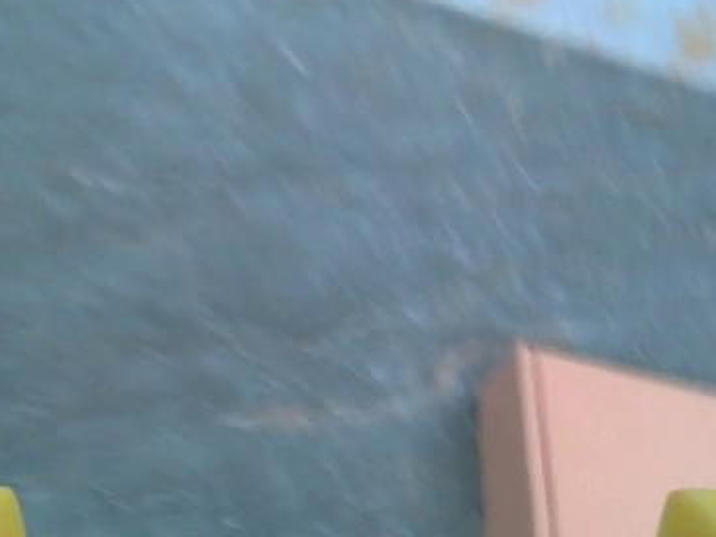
- extra camera distance point 493,104 compared to point 124,353 (centimetres): 17.0
- extra camera distance point 577,24 compared to the paper box seen at 632,494 (centimetres): 24.3
- extra camera distance point 646,306 compared to point 601,494 (centimetres): 12.7
- camera range to point 503,532 (centimetres): 28.7
- point 167,267 camera depth (centimetres): 31.6
- 3D dist point 493,104 to the paper box seen at 632,494 (centimetres): 25.0
